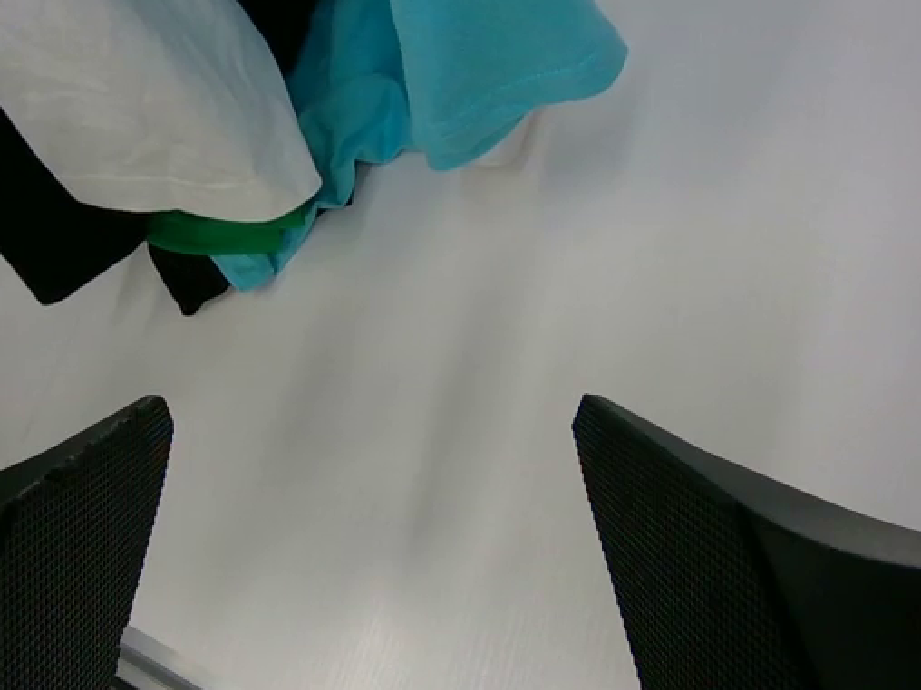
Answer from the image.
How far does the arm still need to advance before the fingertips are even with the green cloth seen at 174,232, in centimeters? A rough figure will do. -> 24
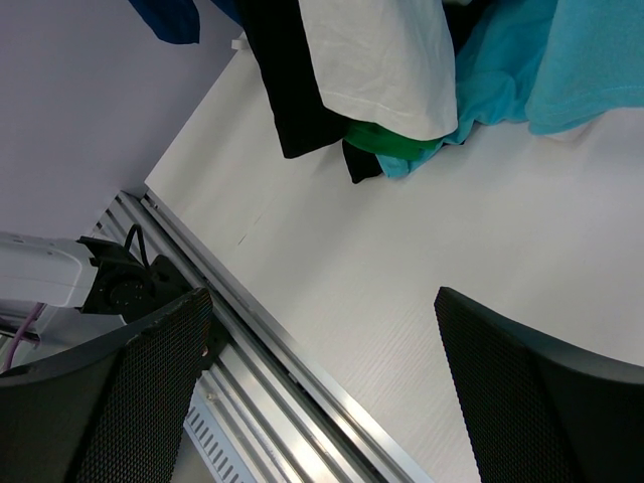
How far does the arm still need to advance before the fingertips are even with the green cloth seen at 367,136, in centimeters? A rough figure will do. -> 29
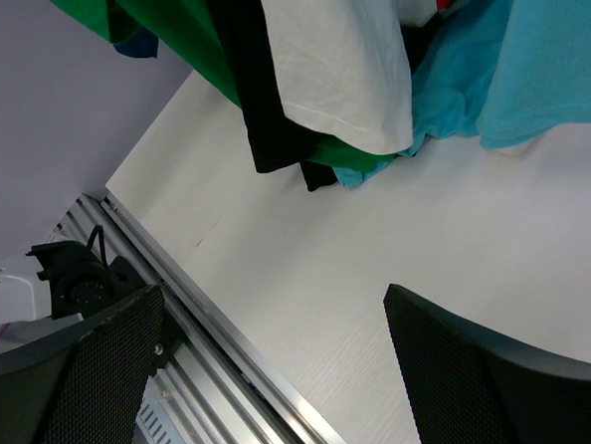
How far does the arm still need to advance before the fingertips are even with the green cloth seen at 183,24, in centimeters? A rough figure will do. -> 27
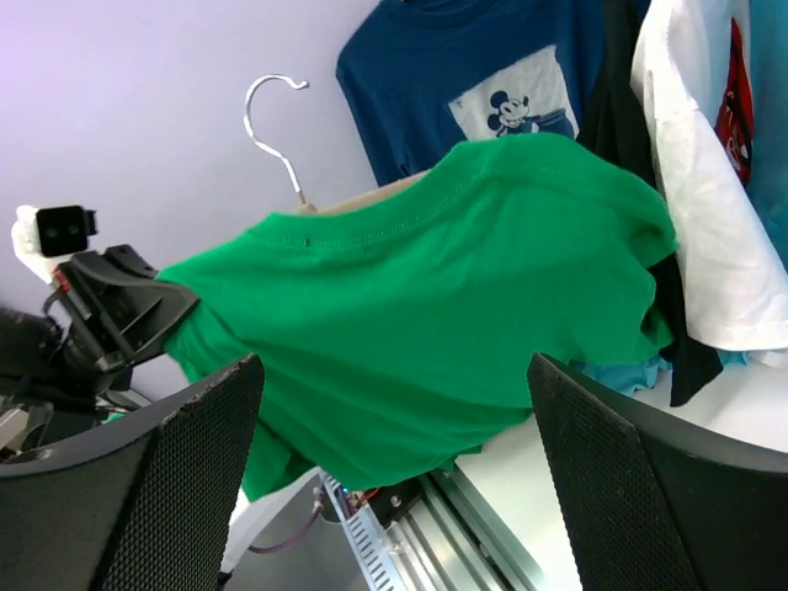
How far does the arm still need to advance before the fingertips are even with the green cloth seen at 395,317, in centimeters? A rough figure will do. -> 11
